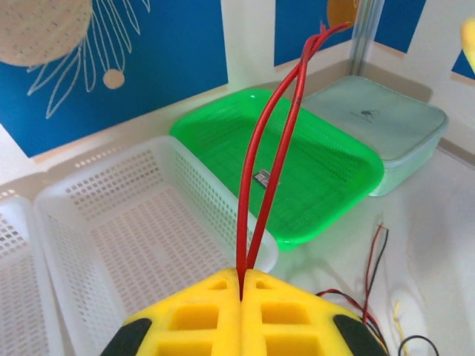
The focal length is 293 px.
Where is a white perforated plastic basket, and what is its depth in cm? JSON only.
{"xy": [111, 244], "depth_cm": 52.2}
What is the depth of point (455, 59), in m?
0.614
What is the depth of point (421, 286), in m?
0.445
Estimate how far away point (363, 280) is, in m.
0.456
